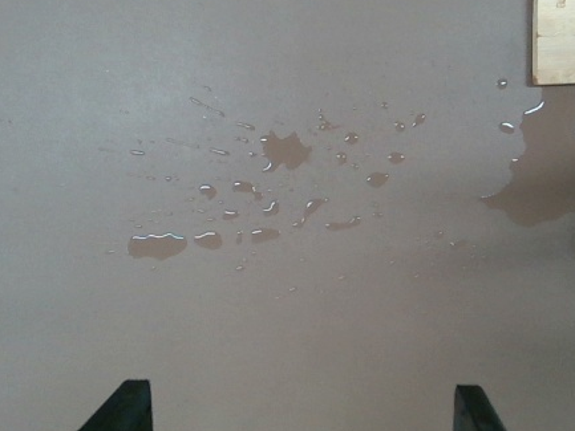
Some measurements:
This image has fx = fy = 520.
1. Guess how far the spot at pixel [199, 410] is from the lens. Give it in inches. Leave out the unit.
26.9
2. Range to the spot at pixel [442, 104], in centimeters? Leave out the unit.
59.8
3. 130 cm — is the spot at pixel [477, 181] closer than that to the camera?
Yes.
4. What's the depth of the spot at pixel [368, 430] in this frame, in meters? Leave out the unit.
0.673
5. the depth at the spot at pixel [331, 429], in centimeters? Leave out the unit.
67.6
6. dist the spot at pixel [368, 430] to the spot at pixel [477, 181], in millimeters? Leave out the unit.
357
